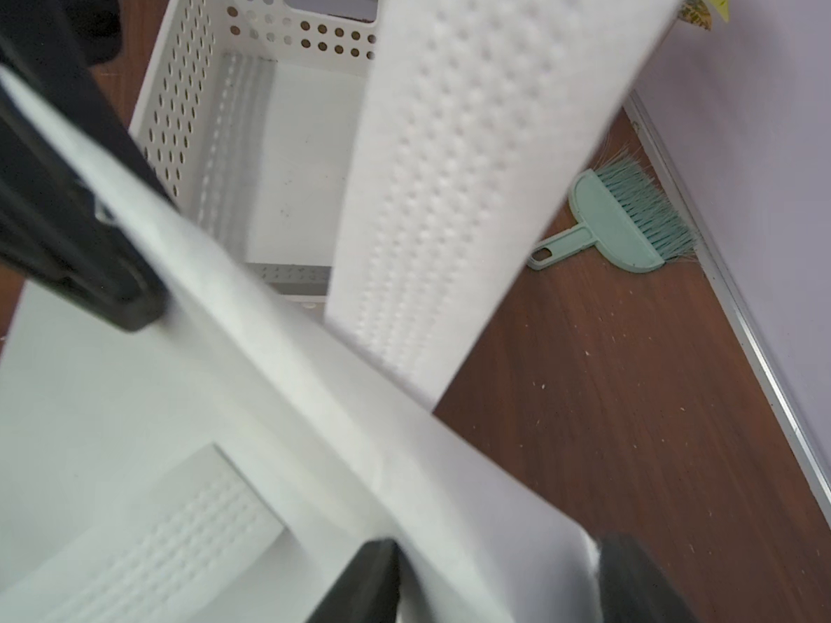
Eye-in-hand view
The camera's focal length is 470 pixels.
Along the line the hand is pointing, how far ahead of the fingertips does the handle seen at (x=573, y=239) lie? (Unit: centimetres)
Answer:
37.9 centimeters
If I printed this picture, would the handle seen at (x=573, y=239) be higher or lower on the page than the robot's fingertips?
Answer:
Higher
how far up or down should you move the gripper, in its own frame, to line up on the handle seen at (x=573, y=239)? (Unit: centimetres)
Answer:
Down 7.1 centimeters
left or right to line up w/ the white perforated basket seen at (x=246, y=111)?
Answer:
Left
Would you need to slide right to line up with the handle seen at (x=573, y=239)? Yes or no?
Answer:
Yes
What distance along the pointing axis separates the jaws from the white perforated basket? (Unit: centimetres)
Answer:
38.8 centimeters
